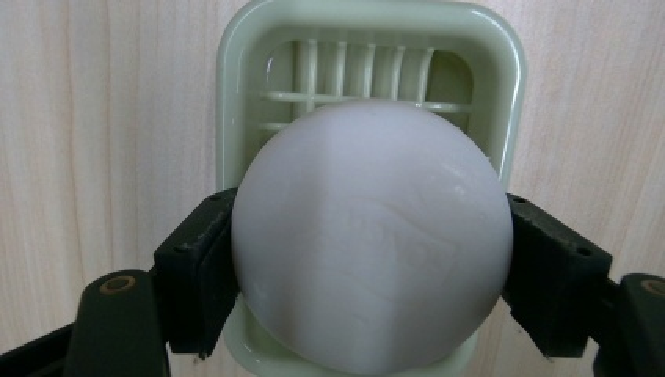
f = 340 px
In camera coordinates, the surface at (400, 212) has a depth of 6.7 centimetres.
From the viewpoint, the surface at (145, 137) is farther than the green tray located at (226, 118) by approximately 3.3 centimetres.
Between the surface at (593, 270) and the surface at (36, 170), the lens is nearest to the surface at (593, 270).
Comparing the surface at (590, 296) and the surface at (499, 168), the smaller distance from the camera belongs to the surface at (590, 296).
